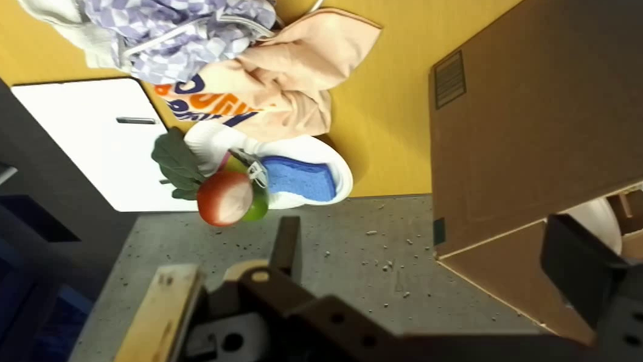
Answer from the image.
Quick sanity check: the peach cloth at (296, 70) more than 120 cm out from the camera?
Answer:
No.
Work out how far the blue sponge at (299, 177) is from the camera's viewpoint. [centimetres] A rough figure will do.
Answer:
Around 67 cm.
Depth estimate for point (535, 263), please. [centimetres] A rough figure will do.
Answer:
Around 48 cm.
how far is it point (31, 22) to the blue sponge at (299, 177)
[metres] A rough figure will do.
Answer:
Around 0.39 m.
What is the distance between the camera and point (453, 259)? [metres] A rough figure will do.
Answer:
Around 0.38 m.
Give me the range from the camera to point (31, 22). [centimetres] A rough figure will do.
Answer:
Around 57 cm.
